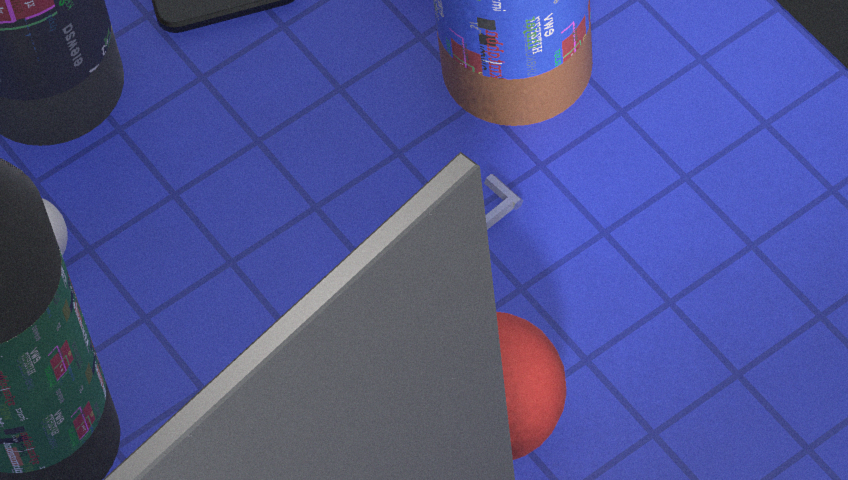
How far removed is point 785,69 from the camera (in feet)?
4.71

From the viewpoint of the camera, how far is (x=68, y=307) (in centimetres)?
124.2

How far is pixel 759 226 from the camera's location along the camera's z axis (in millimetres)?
1389

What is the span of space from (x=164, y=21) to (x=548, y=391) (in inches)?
12.44

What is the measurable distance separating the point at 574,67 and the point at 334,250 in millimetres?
148

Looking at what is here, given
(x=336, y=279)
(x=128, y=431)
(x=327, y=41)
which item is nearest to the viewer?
(x=336, y=279)

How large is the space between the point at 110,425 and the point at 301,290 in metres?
0.12

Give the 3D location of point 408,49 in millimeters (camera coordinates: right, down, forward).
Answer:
(-8, -96, 1461)

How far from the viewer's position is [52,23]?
4.496 feet

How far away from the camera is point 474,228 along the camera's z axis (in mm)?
893

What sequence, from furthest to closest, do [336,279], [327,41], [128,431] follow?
1. [327,41]
2. [128,431]
3. [336,279]

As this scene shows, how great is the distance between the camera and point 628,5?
4.806 ft

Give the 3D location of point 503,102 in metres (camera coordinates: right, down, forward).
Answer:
(0.039, -0.067, 1.415)

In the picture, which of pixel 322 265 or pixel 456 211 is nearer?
pixel 456 211

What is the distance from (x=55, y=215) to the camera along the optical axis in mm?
1386

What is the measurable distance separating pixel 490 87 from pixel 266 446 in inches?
21.95

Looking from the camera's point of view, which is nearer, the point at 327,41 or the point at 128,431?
the point at 128,431

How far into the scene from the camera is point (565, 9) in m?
1.37

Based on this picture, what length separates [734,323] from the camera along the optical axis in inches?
53.59

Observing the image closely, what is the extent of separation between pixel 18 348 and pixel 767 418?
351mm

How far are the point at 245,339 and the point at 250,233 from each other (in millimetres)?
60

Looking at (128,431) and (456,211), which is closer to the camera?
(456,211)

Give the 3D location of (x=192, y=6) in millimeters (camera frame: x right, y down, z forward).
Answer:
(-118, -119, 1476)
